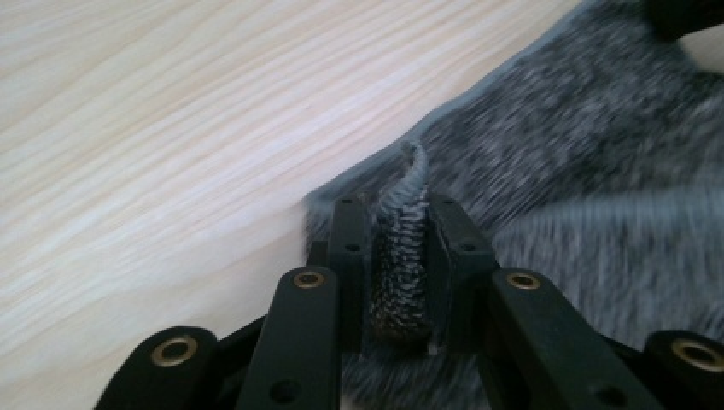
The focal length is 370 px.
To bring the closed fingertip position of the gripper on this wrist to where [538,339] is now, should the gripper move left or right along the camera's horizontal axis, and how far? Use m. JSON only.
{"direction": "right", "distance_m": 0.018}

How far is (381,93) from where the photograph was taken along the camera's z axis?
0.533 feet

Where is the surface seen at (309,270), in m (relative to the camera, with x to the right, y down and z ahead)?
(-0.011, 0.013, 0.076)

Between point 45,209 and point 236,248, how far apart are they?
0.07 metres

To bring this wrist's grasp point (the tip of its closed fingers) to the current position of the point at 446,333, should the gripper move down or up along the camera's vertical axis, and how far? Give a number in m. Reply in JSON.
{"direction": "down", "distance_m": 0.021}

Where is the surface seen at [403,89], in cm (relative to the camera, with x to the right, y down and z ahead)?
(1.8, -5.1, 16.4)

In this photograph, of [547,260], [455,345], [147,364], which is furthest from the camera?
[547,260]

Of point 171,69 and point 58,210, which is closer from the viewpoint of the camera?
point 58,210

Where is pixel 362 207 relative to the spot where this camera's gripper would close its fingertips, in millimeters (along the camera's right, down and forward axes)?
(-9, -7, -11)

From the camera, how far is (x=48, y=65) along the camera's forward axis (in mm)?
155

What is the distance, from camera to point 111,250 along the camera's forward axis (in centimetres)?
12.9

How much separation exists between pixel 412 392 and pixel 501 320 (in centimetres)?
4.0

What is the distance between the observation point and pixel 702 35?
0.625 feet

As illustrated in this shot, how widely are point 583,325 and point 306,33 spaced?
6.39 inches

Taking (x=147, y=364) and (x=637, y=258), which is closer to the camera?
(x=147, y=364)

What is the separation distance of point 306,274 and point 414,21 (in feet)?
0.50

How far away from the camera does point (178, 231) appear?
0.437 ft

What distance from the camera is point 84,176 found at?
0.454 ft

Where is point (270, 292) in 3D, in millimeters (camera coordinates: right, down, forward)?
(-32, 30, 128)

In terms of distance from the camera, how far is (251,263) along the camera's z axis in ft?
0.43

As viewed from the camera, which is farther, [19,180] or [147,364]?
[19,180]

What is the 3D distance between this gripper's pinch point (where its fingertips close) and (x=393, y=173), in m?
0.03

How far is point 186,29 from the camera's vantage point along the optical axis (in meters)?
0.17

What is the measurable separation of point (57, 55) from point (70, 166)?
0.06 m

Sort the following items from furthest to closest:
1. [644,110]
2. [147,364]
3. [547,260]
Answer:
[644,110] > [547,260] > [147,364]

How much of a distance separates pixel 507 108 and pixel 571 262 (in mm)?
72

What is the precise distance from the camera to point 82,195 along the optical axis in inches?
5.34
